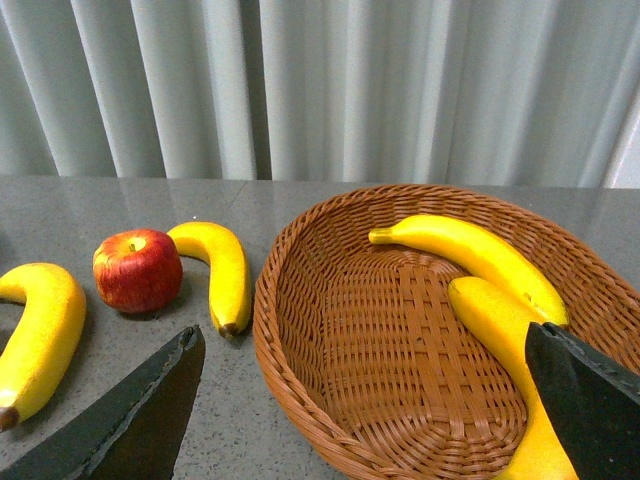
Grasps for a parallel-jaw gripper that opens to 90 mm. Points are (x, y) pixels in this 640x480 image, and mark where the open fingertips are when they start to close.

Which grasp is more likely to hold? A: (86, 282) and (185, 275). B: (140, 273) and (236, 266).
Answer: A

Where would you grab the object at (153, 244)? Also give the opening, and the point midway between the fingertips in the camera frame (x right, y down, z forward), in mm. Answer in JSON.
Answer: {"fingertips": [[84, 288], [191, 260]], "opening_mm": 90, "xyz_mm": [-159, 26, 351]}

